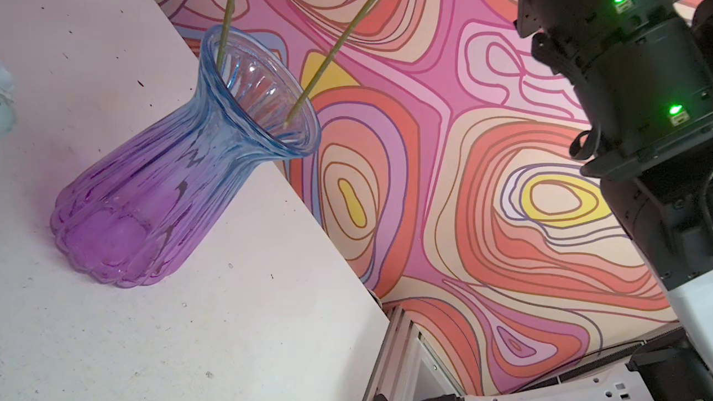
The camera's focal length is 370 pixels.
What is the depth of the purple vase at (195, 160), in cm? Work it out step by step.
Actual span ≈ 22.5 cm
Edges: (92, 275), (283, 65)
Span in pixels = sqrt((283 - 92)^2 + (275 - 65)^2) = 284 px
Depth = focal length * actual span / span in pixels = 370 * 22.5 / 284 = 29.3 cm
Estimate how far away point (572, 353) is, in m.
0.709
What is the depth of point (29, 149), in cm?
32.5
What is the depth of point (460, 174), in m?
0.629
